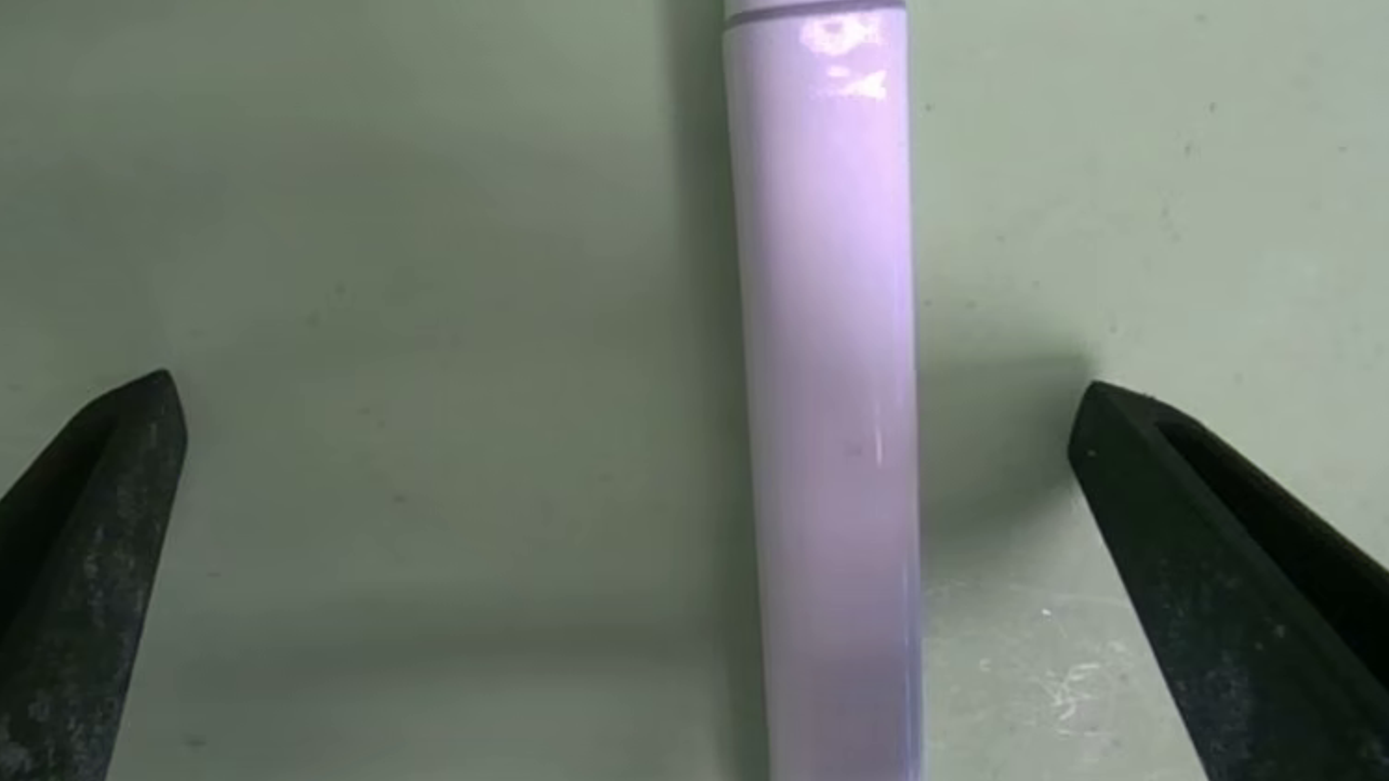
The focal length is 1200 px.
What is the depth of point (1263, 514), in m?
0.10
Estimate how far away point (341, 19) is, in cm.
12.2
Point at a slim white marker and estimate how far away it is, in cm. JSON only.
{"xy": [841, 428], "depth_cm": 11.9}
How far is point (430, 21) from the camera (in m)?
0.12
